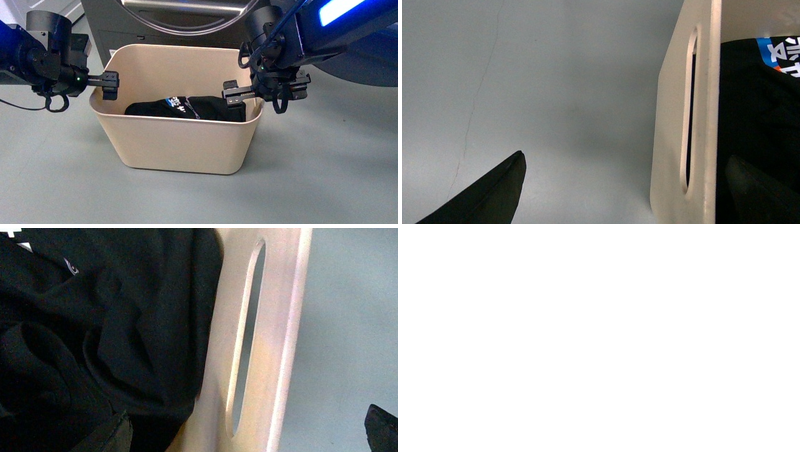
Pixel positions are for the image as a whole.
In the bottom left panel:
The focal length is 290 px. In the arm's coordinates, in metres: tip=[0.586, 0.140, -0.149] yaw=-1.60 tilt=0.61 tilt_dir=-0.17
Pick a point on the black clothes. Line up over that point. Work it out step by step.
Black clothes: at (95, 317)
Where the gripper would land: (239, 414)
Error right in the picture ≈ -0.097 m
Error up in the picture ≈ 0.059 m
Picture right, in the arm's axes = (cos(yaw), sin(yaw)) = (cos(-1.60), sin(-1.60)) = (-0.029, -1.000)
Picture up, in the arm's axes = (-sin(yaw), cos(yaw)) = (1.000, -0.029)
Move = error right × picture right + error up × picture up = -0.097 × (-0.029, -1.000) + 0.059 × (1.000, -0.029) = (0.062, 0.095) m
Goal = tip + move = (0.586, 0.140) + (0.062, 0.095) = (0.648, 0.235) m
Length of the move = √(0.062² + 0.095²) = 0.113 m
Lined up to begin with (within 0.02 m)? 0.113 ≥ 0.02, so no
